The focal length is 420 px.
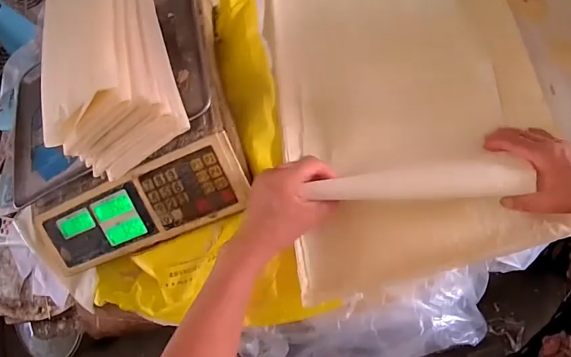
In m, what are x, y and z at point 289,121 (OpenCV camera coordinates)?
(0.005, -0.071, 0.520)

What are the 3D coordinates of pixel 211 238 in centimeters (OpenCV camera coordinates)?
(-9.4, 7.3, 50.6)

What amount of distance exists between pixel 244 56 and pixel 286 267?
281mm

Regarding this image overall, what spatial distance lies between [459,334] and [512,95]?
312 mm

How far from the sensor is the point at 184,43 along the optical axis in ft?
1.619

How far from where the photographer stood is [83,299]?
57.2cm

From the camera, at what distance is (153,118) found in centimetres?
41.0

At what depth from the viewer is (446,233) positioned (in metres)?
0.432

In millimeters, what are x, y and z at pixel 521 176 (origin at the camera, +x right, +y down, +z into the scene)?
(228, 0, 357)

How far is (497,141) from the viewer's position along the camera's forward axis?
1.314 ft

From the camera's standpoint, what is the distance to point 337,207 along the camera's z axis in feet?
1.457

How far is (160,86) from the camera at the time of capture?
423 mm

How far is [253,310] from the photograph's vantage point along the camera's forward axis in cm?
47.9

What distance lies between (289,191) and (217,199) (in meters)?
0.133

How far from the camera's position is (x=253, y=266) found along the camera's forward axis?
38.8cm
